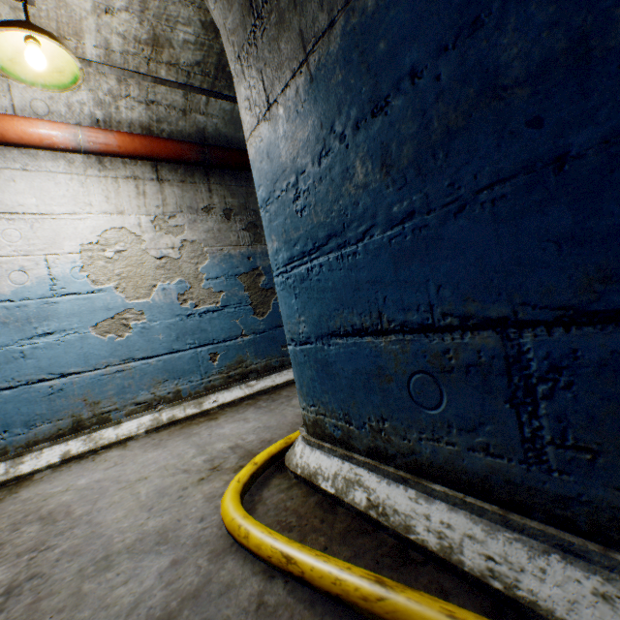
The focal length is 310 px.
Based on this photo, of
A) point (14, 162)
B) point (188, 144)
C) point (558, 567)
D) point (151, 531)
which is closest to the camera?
point (558, 567)

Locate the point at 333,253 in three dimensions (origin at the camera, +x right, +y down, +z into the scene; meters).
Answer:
(0.09, -0.20, 1.11)

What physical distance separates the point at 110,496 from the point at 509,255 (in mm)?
2075

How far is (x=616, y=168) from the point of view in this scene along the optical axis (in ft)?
1.70

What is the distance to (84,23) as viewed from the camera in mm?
2197

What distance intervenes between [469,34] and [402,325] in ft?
2.26

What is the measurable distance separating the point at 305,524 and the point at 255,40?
1.91 m

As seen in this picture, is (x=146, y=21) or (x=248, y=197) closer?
(x=146, y=21)

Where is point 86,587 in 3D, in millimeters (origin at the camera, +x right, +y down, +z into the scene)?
(-736, 915, 1022)

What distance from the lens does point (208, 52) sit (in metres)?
2.64

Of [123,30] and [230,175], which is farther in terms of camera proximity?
[230,175]

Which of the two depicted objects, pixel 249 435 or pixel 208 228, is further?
pixel 208 228

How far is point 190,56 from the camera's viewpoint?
8.62 feet

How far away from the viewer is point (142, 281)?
9.26 ft

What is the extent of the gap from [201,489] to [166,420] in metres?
1.42

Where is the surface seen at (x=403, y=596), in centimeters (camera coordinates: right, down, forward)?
(20, 63, 68)

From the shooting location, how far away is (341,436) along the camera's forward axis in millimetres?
1254

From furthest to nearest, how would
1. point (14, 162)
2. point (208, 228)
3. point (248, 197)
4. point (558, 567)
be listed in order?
point (248, 197) > point (208, 228) > point (14, 162) > point (558, 567)

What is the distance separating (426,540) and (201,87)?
3632mm

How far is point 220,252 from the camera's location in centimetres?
328

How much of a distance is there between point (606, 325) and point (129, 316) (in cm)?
304

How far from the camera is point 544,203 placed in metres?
0.60

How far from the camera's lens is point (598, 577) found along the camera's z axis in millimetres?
607
